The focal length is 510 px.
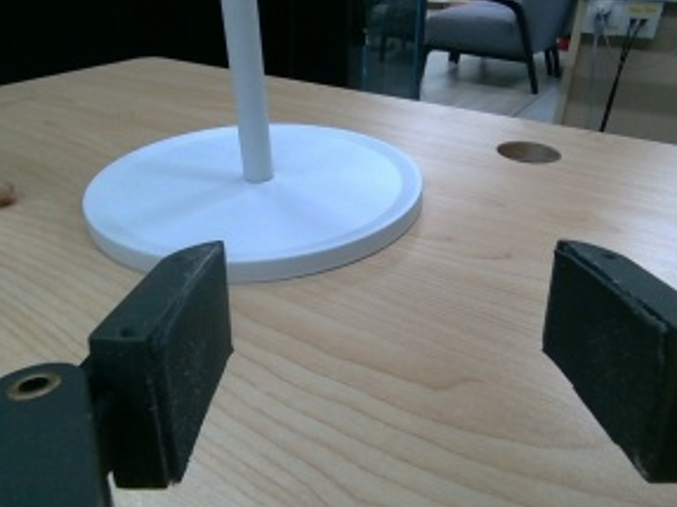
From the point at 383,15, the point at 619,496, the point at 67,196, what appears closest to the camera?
the point at 619,496

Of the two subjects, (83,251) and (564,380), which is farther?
(83,251)

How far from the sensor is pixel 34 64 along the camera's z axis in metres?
1.197

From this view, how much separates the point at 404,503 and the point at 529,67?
3.401 metres

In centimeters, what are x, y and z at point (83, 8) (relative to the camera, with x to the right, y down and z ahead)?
(-60.4, -58.4, 124.6)

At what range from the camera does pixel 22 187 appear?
1.145ft

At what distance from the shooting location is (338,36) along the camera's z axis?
1.525 metres

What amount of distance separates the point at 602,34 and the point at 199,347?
1512 mm

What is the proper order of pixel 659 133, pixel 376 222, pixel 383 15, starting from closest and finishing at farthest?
1. pixel 376 222
2. pixel 659 133
3. pixel 383 15

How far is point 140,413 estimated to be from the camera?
7.2 centimetres

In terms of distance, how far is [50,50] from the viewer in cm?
121.5

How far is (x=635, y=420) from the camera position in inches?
2.97

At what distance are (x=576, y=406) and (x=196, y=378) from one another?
15.1 centimetres

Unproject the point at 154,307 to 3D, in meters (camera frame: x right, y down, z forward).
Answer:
(-0.027, 0.008, 0.078)

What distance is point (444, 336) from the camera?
216 millimetres

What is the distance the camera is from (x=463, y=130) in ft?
1.457

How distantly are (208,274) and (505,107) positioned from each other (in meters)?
3.059

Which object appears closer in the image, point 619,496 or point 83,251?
point 619,496

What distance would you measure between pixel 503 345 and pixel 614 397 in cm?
13.2

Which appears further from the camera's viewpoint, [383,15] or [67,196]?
[383,15]

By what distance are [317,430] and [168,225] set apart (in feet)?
0.512

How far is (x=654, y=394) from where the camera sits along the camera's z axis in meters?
0.071

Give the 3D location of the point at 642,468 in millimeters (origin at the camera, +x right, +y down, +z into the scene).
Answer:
(46, 33, 75)
